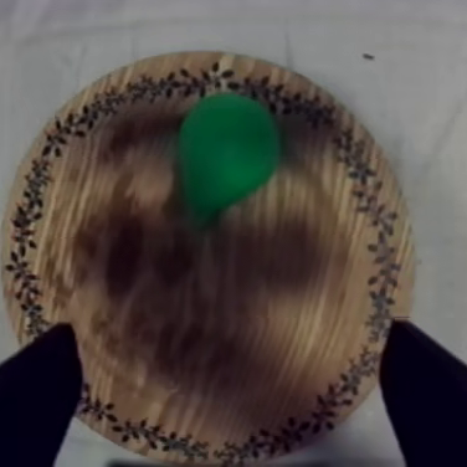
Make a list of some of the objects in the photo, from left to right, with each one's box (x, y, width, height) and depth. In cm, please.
- round wooden board: [1, 52, 413, 411], 33.7 cm
- green balloon: [179, 93, 102, 134], 27.6 cm

